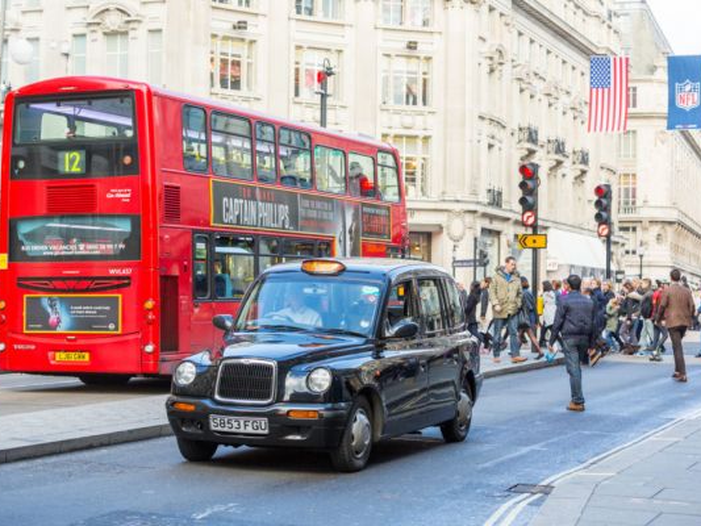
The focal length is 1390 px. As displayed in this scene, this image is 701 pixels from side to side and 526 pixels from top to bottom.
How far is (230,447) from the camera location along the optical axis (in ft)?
43.2

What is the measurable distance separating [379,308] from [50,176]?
8.21m

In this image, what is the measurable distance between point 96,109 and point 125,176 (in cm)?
103

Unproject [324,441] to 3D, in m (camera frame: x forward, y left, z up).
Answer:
(11.02, 0.21, -1.41)

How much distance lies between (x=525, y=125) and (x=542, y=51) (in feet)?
19.6

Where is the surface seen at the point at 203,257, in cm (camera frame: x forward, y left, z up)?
(1999, 211, 8)

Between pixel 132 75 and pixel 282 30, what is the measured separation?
6.52 metres

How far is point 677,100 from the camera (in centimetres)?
3367

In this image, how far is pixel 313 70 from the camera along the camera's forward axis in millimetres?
57392

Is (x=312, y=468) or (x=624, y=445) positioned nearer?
(x=312, y=468)

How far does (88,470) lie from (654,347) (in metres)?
22.7

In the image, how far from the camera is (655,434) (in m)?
14.3

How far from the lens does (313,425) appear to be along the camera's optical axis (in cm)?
1093

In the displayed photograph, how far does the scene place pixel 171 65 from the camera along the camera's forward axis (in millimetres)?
52606

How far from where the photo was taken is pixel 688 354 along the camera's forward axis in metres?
36.6

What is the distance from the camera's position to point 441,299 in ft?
45.4

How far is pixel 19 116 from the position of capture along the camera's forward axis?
758 inches

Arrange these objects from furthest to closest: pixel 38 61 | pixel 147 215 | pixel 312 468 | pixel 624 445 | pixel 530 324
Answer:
pixel 38 61 > pixel 530 324 > pixel 147 215 > pixel 624 445 > pixel 312 468

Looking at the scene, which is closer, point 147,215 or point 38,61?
point 147,215

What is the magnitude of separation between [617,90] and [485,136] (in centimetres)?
2600

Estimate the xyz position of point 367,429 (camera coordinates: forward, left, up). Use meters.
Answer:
(11.58, -0.14, -1.38)

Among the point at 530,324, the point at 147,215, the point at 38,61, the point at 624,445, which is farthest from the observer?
the point at 38,61

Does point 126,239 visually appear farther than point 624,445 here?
Yes
